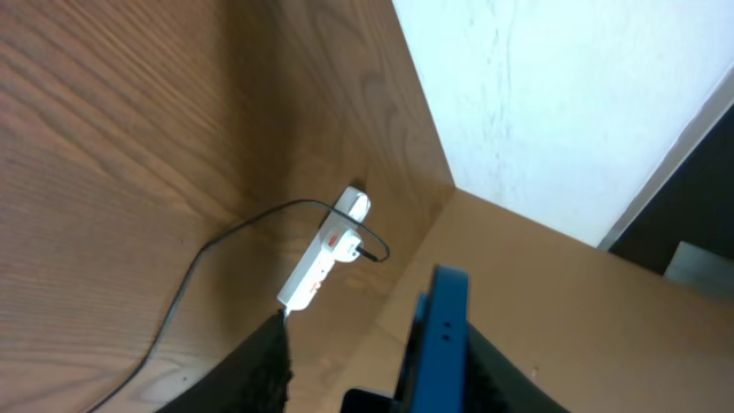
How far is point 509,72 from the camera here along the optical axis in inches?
18.57

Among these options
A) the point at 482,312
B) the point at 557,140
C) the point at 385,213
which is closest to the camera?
the point at 557,140

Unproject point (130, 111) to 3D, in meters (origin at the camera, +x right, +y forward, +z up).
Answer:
(-0.187, 0.288, 0.074)

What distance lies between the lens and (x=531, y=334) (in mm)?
795

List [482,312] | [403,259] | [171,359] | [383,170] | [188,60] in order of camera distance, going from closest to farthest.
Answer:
1. [188,60]
2. [171,359]
3. [383,170]
4. [482,312]
5. [403,259]

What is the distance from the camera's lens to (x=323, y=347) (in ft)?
2.54

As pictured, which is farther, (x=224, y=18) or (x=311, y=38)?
(x=311, y=38)

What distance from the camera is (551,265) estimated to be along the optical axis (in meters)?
0.83

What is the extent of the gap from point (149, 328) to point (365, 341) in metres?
0.61

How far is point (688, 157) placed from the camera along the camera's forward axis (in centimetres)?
50.5

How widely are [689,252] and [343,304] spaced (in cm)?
70.7

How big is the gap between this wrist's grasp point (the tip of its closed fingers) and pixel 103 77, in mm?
285

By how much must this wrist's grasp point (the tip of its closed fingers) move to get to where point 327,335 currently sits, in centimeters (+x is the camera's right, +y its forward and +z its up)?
(-8.6, 66.2, -22.8)

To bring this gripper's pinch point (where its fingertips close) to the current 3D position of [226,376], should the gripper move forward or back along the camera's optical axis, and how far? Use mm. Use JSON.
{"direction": "back", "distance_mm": 31}

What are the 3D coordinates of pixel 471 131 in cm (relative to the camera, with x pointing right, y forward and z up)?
(18.4, 67.3, 13.7)

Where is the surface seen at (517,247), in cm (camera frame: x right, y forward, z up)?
(34.8, 87.7, -9.5)

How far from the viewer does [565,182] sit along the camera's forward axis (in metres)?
0.64

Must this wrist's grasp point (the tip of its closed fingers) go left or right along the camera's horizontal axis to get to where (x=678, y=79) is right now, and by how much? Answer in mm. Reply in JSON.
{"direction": "right", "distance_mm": 290}

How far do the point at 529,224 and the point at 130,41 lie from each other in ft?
2.78

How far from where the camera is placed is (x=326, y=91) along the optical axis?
1.485ft

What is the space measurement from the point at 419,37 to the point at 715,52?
0.32 m

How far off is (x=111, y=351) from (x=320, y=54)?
0.38 m

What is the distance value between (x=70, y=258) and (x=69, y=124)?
113 millimetres

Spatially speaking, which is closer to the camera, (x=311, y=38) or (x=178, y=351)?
(x=311, y=38)

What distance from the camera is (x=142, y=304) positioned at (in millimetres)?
376

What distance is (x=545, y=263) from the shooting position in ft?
2.76

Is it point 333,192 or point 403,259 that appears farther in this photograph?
point 403,259
